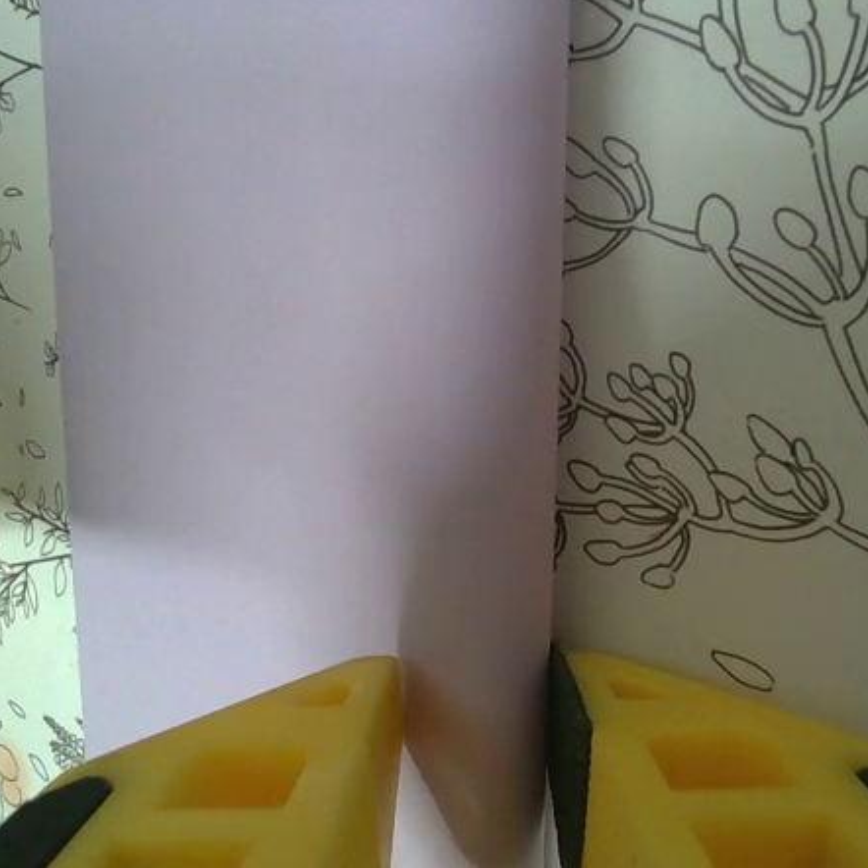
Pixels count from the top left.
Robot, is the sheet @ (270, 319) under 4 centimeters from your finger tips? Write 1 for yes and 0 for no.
0
